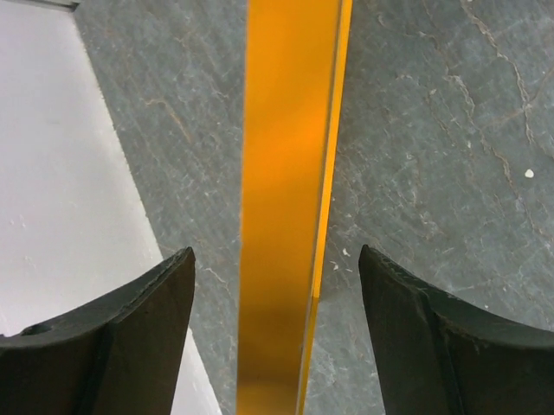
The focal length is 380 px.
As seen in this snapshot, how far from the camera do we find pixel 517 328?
7.4cm

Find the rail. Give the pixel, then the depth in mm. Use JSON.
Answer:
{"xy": [286, 173], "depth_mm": 93}

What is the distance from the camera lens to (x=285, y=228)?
0.323 feet

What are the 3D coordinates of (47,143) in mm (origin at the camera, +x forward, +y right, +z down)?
(586, -358, -101)

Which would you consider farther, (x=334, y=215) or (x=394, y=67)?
(x=334, y=215)

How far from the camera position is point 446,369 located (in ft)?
0.23

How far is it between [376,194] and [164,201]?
0.36m

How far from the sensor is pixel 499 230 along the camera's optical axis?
34.4 cm

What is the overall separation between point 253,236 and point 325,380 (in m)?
0.47

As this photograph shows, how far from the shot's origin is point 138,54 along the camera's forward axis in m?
0.57

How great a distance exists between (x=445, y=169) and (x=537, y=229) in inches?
3.70

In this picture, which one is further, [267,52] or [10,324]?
[10,324]

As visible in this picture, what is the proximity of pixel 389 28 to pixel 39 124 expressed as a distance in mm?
530

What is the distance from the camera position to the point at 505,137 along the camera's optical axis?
324 millimetres

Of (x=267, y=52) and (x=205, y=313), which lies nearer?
(x=267, y=52)

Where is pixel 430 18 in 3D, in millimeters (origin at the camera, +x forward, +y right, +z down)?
(335, 139, -171)

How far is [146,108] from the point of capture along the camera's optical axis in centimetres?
58.7

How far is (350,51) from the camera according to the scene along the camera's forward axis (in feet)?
1.26
